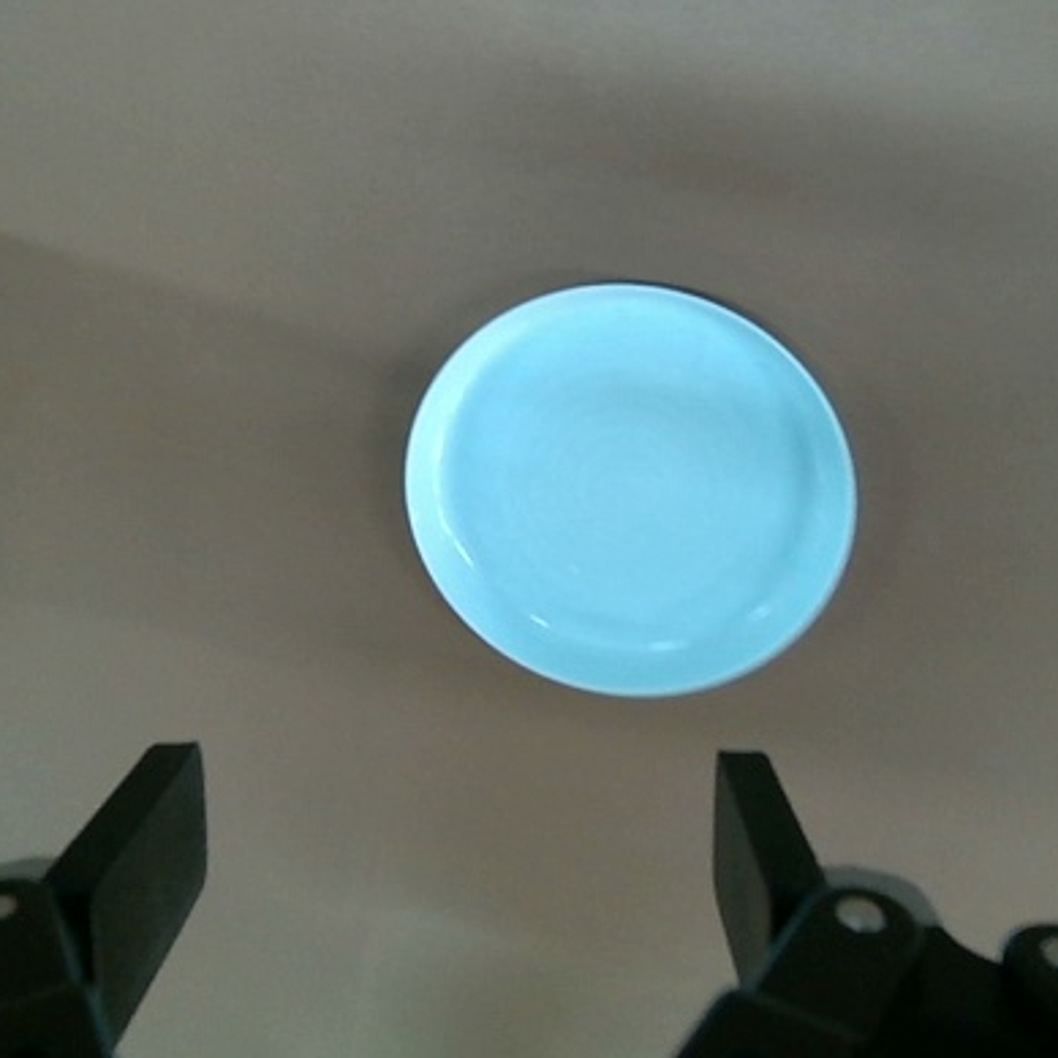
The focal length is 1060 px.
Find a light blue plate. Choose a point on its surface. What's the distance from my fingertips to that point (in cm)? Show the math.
Where the fingertips would meet: pixel (468, 792), depth ~ 16.4 cm
Light blue plate: pixel (629, 485), depth ~ 45.0 cm
Forward = object depth - fingertip depth = 45.0 - 16.4 = 28.6 cm
Right of the fingertips ~ 5.0 cm
Down from the fingertips ~ -2.7 cm
Total distance = sqrt(forward**2 + right**2 + down**2) = sqrt(28.6**2 + 5.0**2 + (-2.7)**2) = 29.2 cm
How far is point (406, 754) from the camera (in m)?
0.522
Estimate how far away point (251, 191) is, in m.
0.435
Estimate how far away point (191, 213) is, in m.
0.443
